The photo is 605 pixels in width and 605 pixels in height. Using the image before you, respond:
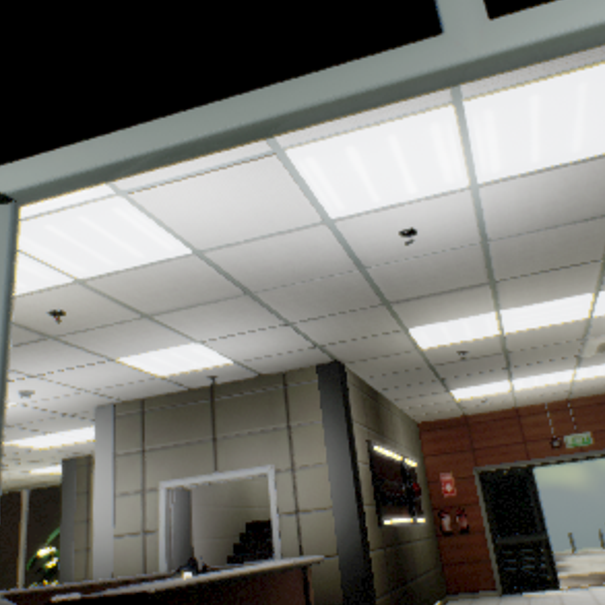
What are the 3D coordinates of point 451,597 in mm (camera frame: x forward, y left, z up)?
(12775, -2786, -5473)

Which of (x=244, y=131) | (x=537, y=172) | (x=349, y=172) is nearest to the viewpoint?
(x=244, y=131)

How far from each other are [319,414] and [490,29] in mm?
7282

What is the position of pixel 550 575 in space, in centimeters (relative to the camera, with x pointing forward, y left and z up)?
(1258, -459, -500)

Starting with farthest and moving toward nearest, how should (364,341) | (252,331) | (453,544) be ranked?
(453,544) → (364,341) → (252,331)

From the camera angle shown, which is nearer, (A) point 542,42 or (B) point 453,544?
(A) point 542,42

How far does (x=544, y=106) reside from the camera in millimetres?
3489

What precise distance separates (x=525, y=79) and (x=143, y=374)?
19.2ft

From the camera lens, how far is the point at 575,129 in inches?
147

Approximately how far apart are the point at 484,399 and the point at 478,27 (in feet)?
38.0

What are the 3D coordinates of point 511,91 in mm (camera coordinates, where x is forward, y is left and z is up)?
(3335, -1079, 1099)

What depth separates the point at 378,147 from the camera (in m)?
3.71

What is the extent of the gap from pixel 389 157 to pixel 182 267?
1.94 meters

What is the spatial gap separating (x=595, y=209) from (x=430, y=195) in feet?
4.62

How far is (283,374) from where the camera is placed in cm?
843

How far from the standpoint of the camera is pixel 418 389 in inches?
413

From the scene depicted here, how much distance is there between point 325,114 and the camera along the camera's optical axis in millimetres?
1184

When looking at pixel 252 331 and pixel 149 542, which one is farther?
pixel 149 542

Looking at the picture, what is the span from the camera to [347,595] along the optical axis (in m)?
7.44

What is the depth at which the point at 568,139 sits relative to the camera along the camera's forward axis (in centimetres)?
384

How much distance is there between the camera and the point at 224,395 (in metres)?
8.61

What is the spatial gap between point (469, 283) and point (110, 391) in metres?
4.79

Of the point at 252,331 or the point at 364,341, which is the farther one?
the point at 364,341
